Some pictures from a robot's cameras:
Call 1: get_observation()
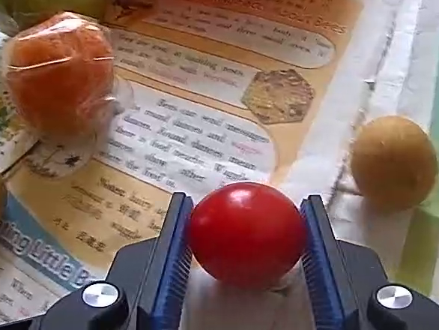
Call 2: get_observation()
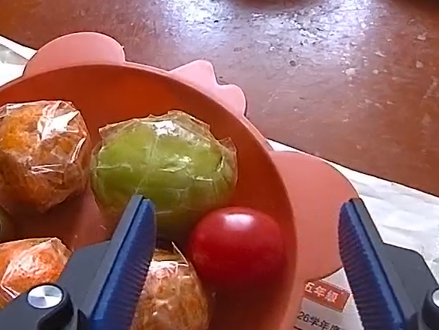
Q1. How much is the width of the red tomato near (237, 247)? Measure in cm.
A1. Approximately 2.9 cm

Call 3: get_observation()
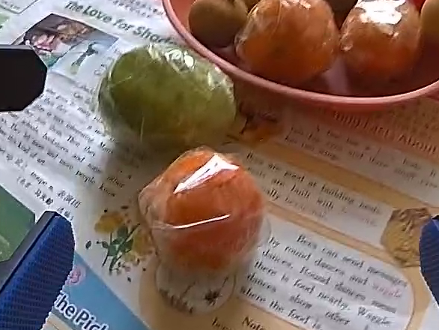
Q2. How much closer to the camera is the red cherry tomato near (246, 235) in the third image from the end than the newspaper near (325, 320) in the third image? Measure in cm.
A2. 3.4 cm

